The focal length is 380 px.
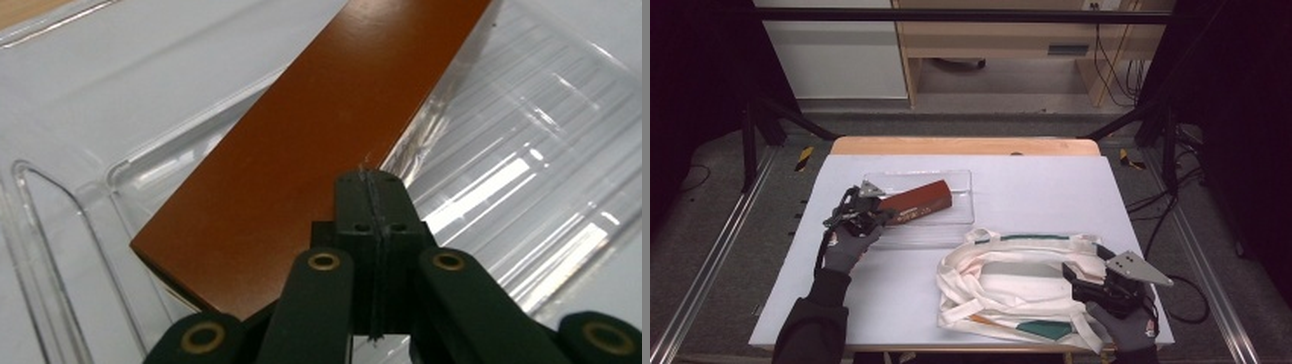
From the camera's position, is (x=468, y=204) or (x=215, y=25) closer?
(x=468, y=204)

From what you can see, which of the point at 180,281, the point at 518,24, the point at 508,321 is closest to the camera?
the point at 508,321

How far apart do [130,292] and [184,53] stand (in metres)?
0.136

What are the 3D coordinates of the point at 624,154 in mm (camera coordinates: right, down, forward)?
(145, -13, 177)

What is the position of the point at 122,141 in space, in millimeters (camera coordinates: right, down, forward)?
(-102, -21, 194)

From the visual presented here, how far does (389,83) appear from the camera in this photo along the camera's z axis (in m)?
0.117

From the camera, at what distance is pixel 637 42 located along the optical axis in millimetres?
207

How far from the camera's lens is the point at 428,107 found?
0.444ft

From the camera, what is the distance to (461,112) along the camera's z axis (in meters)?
0.191

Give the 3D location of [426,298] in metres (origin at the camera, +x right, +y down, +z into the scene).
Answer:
(0.019, 0.021, 0.067)

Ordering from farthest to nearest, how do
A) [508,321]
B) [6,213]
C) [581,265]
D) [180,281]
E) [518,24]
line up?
[518,24], [6,213], [581,265], [180,281], [508,321]

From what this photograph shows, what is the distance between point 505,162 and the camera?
0.178 meters

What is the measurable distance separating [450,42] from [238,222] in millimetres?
93

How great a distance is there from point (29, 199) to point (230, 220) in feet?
0.480

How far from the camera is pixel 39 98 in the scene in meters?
0.210

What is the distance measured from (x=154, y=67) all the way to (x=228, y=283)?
17.3cm

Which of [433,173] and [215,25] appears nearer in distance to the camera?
[433,173]

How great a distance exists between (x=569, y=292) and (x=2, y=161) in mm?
272

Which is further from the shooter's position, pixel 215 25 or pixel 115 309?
pixel 215 25

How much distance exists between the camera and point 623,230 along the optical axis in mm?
161

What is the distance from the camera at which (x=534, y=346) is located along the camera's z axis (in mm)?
50

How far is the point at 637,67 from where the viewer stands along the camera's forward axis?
199 millimetres

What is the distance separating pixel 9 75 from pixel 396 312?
0.844ft
